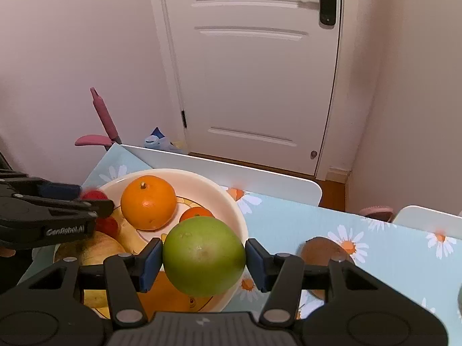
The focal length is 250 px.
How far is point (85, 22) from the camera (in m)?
0.66
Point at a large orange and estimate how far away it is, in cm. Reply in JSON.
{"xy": [149, 199], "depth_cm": 24.8}
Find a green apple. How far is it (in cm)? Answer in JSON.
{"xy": [203, 252], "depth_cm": 12.0}
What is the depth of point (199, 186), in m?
0.28
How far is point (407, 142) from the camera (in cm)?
51.4
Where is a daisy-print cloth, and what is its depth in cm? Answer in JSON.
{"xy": [386, 258], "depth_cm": 21.3}
